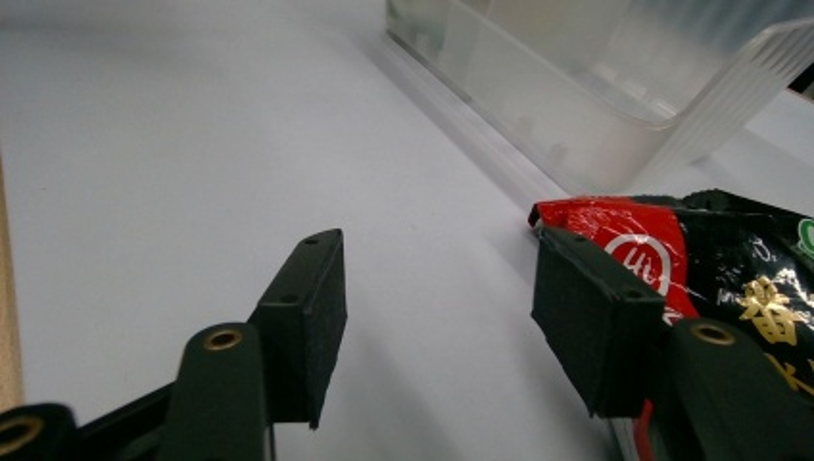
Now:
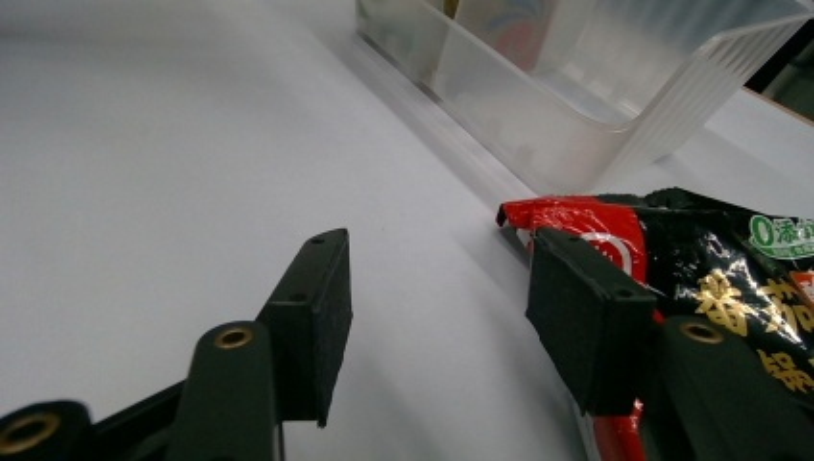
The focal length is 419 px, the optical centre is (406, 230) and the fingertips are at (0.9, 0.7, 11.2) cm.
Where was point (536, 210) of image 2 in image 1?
[572, 210]
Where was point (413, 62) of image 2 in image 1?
[444, 61]
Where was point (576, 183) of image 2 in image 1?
[611, 183]
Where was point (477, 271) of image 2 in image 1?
[509, 272]
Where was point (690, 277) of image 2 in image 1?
[733, 282]
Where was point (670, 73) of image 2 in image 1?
[714, 72]
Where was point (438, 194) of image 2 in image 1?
[469, 194]
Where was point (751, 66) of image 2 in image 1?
[797, 66]
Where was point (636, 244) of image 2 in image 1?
[676, 247]
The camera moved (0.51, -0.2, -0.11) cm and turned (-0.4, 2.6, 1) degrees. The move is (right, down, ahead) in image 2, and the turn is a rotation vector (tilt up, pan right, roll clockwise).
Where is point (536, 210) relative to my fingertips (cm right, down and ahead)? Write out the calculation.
In image 1: (572, 210)
Lens distortion: small
Corrected for the turn = (572, 210) rotated by (0.4, -2.6, -1) degrees = (550, 205)
Shift in x = 550 − 536 = 14 px
Pixels from centre = 550 − 406 = 144 px
Depth = (focal length × move right − pixels from centre × move ahead) ÷ shift = (419 × 0.51 − 144 × (-0.11)) ÷ 14 = (213.69 − (-15.84)) ÷ 14 = 229.53 ÷ 14 = 16.4 cm
Right of the camera = (x − centre x) × depth ÷ focal length = (536 − 406) × 16.4 ÷ 419 = 5.1 cm
Down from the camera = (y − centre y) × depth ÷ focal length = (210 − 230) × 16.4 ÷ 419 = -0.8 cm
Offset = (right, down, depth) − fingertips = (5.1, -0.8, 16.4) − (0.9, 0.7, 11.2) = (4.2, -1.5, 5.2) cm
Between the fingers? no
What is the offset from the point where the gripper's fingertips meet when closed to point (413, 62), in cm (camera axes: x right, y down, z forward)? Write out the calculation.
In image 1: (444, 61)
Lens distortion: small
Corrected for the turn = (444, 61) rotated by (0.4, -2.6, -1) degrees = (422, 58)
Shift in x = 422 − 413 = 9 px, too small to triangulate
Depth by eye ≈ 26.1 cm
Right of the camera = (x − centre x) × depth ÷ focal length = (413 − 406) × 26.1 ÷ 419 = 0.4 cm
Down from the camera = (y − centre y) × depth ÷ focal length = (62 − 230) × 26.1 ÷ 419 = -10.5 cm
Offset = (right, down, depth) − fingertips = (0.4, -10.5, 26.1) − (0.9, 0.7, 11.2) = (-0.5, -11.2, 14.9) cm
Between the fingers? no
